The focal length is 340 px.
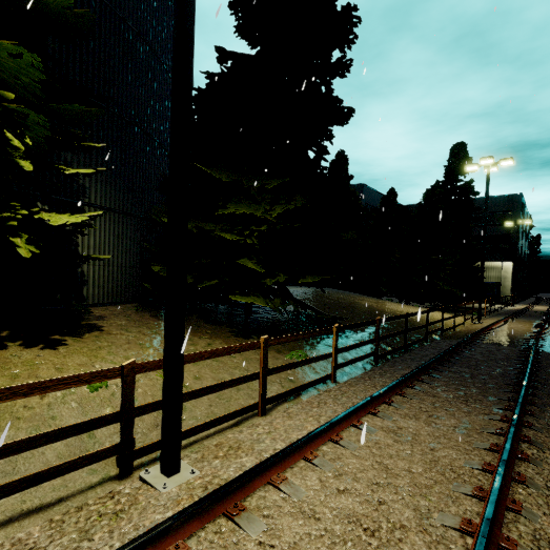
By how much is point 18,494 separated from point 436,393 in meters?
7.32

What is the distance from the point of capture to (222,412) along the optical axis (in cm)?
597

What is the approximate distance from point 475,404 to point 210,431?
5.22 m

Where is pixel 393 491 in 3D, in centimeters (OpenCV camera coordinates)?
(134, 247, 378)

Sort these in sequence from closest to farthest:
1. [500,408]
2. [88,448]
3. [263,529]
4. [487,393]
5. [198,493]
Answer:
[263,529] < [198,493] < [88,448] < [500,408] < [487,393]

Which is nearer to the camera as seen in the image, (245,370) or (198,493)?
(198,493)

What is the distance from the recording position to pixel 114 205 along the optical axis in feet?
35.6

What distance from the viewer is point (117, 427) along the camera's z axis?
16.4 feet

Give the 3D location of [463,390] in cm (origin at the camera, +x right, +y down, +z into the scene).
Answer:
(418, 261, 758)

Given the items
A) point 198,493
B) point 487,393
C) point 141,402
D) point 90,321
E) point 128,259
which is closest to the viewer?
point 198,493

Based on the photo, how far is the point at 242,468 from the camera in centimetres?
401

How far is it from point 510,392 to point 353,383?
133 inches

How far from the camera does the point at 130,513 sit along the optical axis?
10.4ft

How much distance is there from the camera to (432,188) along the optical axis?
31.2 m

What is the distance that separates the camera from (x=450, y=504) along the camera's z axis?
360cm

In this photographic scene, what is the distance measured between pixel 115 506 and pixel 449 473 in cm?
393

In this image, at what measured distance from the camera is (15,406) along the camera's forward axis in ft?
14.7

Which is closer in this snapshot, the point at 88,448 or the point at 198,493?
the point at 198,493

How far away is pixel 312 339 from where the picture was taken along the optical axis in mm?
10472

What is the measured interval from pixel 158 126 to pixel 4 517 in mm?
12970

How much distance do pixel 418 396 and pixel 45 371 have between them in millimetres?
7013

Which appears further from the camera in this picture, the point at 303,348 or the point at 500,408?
the point at 303,348

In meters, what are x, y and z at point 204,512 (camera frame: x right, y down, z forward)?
(-0.68, 2.27, 3.09)
